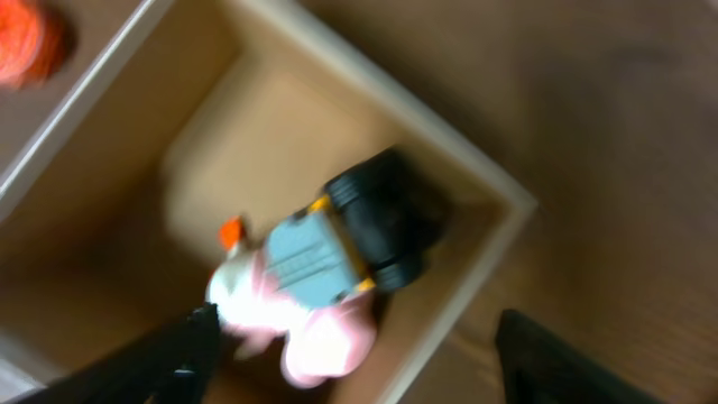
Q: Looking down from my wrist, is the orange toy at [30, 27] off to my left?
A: Yes
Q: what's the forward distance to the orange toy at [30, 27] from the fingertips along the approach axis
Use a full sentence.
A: Looking down the gripper's axis, the fingertips are behind the orange toy at [30, 27] by 17.0 cm.
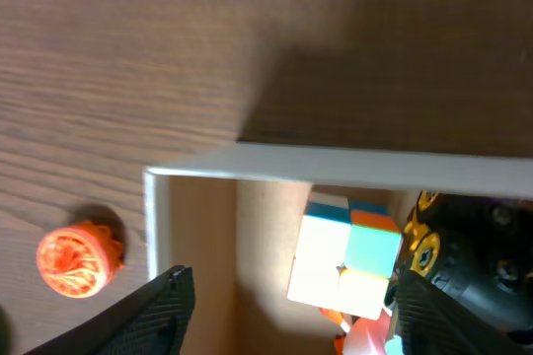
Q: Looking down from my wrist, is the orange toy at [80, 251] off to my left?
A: Yes
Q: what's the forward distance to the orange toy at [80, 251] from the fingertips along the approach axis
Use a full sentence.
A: Looking down the gripper's axis, the fingertips are behind the orange toy at [80, 251] by 10.4 cm.
